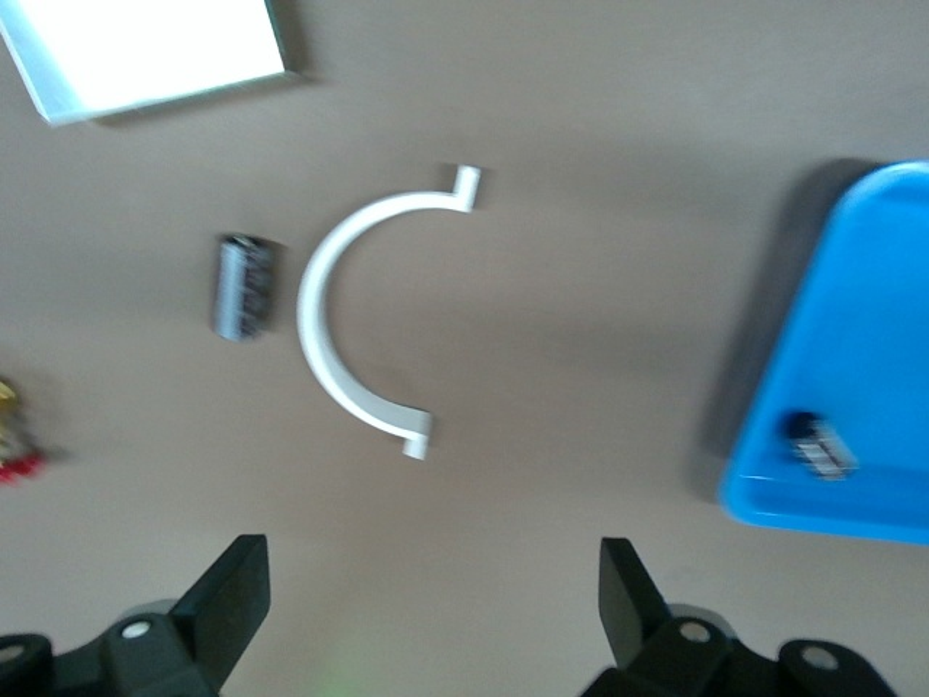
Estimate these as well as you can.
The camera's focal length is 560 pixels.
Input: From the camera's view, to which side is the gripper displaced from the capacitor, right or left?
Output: right
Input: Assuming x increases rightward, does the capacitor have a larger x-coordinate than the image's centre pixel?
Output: no
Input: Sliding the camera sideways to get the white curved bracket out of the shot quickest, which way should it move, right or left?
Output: right
